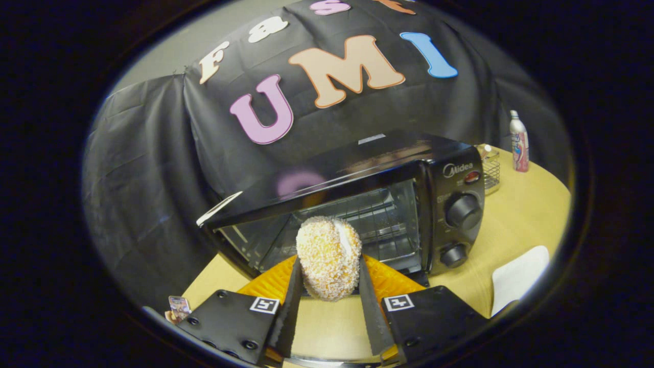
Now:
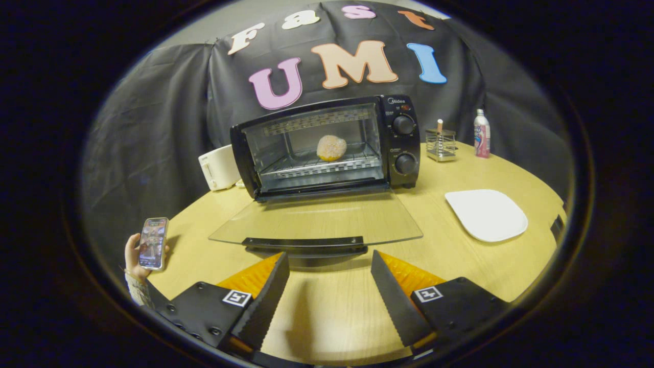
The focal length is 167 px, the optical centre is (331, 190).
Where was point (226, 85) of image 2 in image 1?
[209, 121]
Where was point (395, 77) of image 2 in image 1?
[401, 78]
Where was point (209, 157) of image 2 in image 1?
hidden
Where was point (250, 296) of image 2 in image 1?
on the gripper
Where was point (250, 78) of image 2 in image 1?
[231, 110]
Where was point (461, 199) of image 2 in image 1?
[506, 276]
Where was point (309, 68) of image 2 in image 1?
[293, 85]
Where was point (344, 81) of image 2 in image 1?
[341, 94]
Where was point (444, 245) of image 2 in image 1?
out of view
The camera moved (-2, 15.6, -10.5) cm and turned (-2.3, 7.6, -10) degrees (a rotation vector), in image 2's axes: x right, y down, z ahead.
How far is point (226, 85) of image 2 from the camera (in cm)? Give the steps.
Same point in image 1: (209, 121)
Lens distortion: too large to triangulate
Estimated depth ≈ 62.2 cm
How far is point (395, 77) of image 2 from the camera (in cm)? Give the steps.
Same point in image 1: (401, 78)
Lens distortion: too large to triangulate
Estimated depth ≈ 54.8 cm
